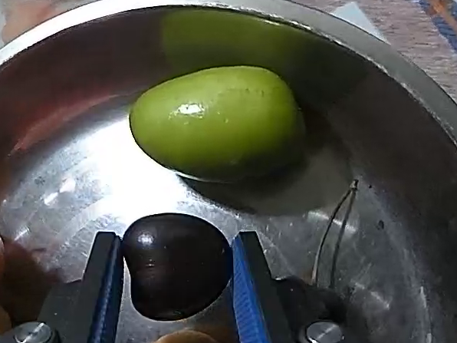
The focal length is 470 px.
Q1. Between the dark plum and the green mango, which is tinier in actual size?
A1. the dark plum

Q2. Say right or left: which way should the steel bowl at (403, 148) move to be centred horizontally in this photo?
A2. left

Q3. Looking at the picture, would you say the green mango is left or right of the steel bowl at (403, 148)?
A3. left

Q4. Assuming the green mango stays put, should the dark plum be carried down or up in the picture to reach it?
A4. up

